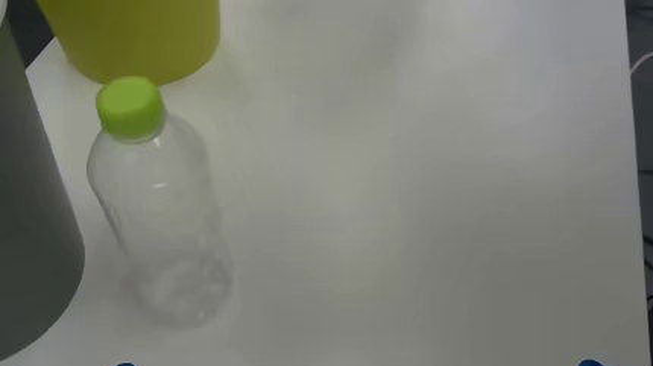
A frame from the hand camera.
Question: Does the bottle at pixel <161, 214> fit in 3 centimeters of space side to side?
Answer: no

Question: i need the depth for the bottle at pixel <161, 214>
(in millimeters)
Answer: approx. 327 millimeters

